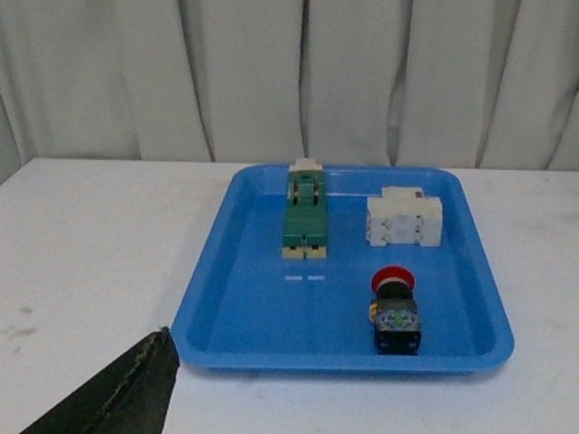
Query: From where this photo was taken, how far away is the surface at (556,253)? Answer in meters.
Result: About 0.565 m.
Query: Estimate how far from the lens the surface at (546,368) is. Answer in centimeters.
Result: Approximately 43.5 cm.
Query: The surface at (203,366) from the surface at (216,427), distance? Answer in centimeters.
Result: Around 4.3 cm.
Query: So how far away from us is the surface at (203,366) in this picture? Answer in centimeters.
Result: That's 41.9 cm.
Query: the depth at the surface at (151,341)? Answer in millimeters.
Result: 95 mm from the camera.
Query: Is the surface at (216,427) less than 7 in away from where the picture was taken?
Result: nope
